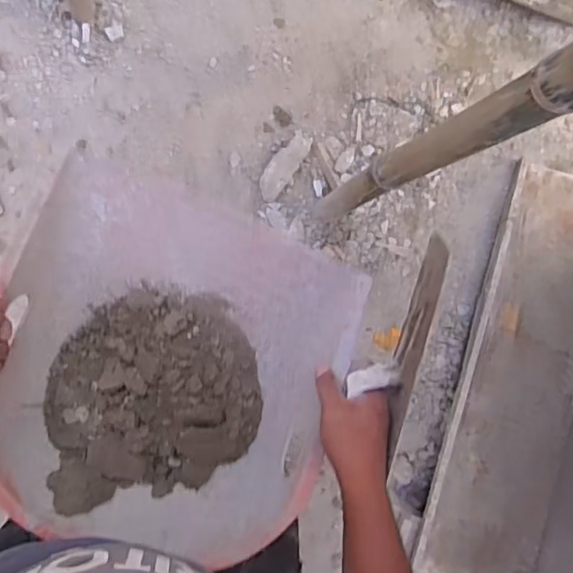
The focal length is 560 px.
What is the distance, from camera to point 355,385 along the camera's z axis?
0.593m

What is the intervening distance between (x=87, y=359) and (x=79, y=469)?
0.441 feet

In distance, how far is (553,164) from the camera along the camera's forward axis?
4.940 ft

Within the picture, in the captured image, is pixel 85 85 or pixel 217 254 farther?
pixel 85 85

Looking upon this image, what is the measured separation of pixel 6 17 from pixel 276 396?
117.9cm

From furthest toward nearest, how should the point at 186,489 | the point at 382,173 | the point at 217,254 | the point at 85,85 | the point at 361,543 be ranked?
1. the point at 85,85
2. the point at 382,173
3. the point at 186,489
4. the point at 217,254
5. the point at 361,543

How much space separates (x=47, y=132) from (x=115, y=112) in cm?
17.0

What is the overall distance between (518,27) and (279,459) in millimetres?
1399

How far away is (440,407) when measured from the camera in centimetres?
146.8

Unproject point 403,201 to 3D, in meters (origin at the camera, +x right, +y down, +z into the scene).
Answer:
(0.309, -0.227, 1.487)

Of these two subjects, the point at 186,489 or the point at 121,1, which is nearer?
the point at 186,489

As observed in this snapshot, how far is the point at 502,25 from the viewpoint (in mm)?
1535

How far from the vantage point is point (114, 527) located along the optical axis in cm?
66.7

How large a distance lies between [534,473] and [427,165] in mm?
948

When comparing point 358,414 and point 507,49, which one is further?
point 507,49

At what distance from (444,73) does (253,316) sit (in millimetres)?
1127

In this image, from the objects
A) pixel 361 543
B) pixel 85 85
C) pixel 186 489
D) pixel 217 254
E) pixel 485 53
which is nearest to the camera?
pixel 361 543

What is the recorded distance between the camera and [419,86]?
4.893 ft

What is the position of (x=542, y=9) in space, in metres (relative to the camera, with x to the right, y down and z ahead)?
(0.664, -0.720, 1.471)

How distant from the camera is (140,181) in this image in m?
0.624

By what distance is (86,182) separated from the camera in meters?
0.623

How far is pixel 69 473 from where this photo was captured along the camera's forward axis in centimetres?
66.6

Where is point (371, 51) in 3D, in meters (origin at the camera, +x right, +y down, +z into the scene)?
(0.224, -0.618, 1.474)
